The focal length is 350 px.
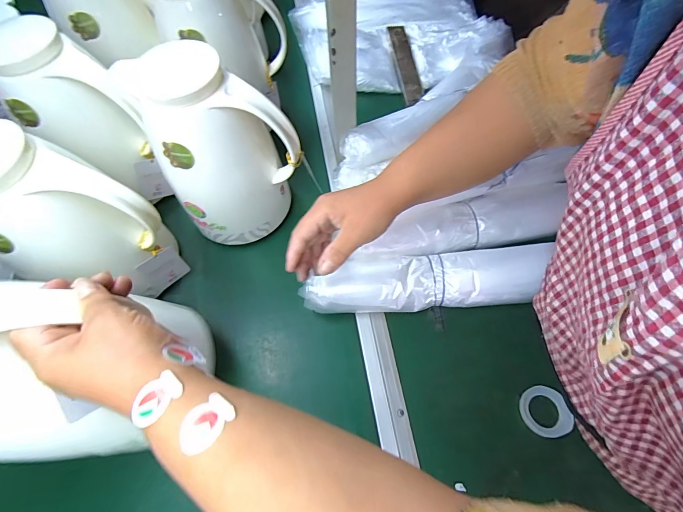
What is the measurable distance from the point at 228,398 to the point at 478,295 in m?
0.363

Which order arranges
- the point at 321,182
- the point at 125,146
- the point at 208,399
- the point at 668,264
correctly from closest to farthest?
the point at 668,264 < the point at 208,399 < the point at 125,146 < the point at 321,182

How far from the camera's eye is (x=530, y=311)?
1.550ft

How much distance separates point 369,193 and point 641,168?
0.202 metres

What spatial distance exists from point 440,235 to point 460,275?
0.064 metres

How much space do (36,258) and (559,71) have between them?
1.760 ft

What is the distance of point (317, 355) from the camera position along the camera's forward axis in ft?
1.586

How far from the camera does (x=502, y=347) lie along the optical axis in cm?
46.9

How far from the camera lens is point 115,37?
1.799 ft

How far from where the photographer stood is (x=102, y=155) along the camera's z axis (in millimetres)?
492

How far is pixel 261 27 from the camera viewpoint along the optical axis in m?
0.673

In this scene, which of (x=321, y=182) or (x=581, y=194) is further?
(x=321, y=182)

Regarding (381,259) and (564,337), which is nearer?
(564,337)

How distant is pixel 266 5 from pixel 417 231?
15.22 inches

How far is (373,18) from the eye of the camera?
78.0cm

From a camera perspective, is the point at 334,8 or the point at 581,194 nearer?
the point at 581,194

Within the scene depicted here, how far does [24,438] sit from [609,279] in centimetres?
46.4

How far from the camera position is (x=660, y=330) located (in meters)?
0.179

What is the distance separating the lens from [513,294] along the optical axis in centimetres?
47.1

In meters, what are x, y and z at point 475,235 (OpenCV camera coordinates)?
(0.194, -0.030, 0.507)

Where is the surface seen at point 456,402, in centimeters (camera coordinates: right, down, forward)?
(14.7, 18.7, 44.8)

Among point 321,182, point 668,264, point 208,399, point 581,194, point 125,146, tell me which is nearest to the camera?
point 668,264

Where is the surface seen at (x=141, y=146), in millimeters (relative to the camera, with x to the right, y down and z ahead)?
(-296, -162, 519)
